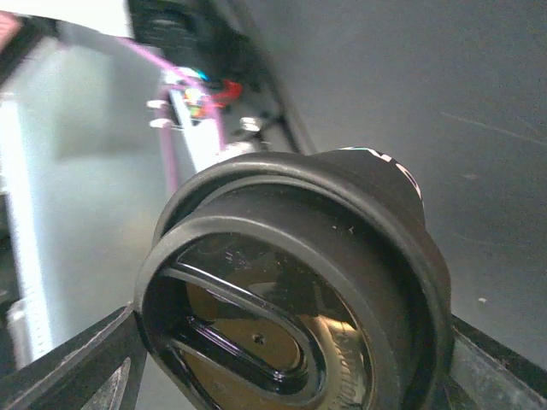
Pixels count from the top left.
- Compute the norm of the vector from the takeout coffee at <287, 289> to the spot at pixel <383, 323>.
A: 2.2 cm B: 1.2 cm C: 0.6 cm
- A
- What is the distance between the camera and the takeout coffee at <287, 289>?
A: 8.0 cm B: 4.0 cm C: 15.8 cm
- A
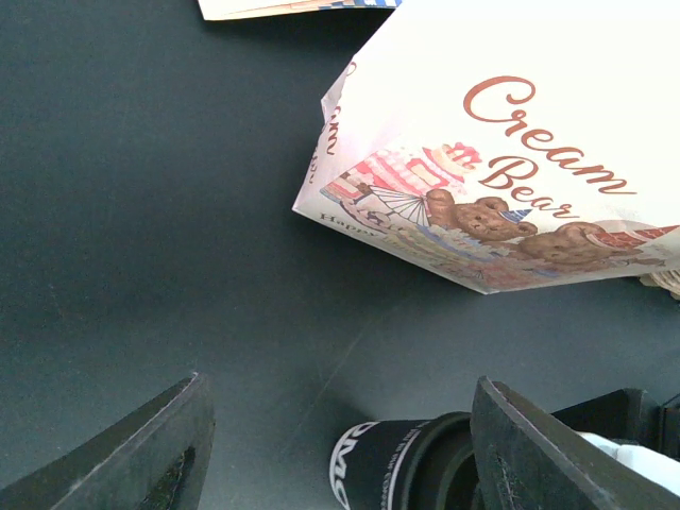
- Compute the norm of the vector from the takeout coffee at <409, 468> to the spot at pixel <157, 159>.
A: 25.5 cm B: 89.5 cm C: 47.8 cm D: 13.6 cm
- A
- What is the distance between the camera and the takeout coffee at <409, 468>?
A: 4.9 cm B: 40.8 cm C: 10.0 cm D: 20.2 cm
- D
